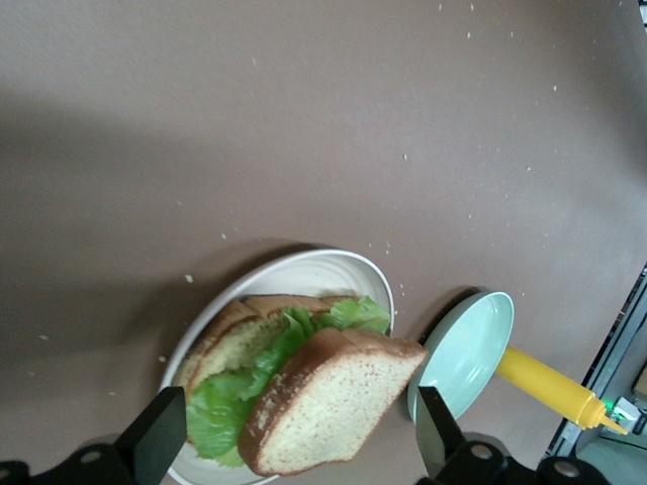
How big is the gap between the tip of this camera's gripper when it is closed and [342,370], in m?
0.065

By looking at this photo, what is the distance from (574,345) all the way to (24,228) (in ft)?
3.644

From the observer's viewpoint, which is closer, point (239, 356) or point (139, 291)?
point (139, 291)

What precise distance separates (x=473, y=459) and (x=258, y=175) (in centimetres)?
18.3

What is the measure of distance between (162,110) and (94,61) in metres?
0.033

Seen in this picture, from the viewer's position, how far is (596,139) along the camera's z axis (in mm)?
551

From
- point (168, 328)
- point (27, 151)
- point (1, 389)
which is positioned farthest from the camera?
point (168, 328)

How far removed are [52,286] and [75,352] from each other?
4.1cm

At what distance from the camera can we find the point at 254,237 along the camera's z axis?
0.817 ft

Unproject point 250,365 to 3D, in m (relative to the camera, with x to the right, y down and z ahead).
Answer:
(-0.050, 0.077, 0.254)

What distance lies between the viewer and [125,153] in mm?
185

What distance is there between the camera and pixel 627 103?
1.874 ft

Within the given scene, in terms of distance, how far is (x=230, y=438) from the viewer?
23.9 cm

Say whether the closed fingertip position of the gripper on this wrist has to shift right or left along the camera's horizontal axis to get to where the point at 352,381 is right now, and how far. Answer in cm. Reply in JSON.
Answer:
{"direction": "right", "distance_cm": 2.6}

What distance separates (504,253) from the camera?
0.495m

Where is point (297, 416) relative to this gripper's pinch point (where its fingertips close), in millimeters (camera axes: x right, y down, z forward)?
(-6, 33, 54)

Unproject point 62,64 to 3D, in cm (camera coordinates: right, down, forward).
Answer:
(-10.8, -7.5, 15.8)

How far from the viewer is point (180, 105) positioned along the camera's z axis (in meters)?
0.192

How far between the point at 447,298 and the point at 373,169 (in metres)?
0.215

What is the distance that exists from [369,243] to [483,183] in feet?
0.524

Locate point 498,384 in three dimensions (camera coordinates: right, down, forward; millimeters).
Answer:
(300, 240, 679)

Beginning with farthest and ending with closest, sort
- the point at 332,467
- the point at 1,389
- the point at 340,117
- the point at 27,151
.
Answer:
the point at 332,467 > the point at 340,117 > the point at 1,389 > the point at 27,151

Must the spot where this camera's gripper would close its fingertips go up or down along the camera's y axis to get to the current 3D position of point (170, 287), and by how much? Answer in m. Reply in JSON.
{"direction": "up", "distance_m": 0.039}

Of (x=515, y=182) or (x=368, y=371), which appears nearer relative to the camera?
(x=368, y=371)

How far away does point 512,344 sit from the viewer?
2.109 ft

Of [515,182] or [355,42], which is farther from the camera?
[515,182]

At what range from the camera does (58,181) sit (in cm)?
17.2
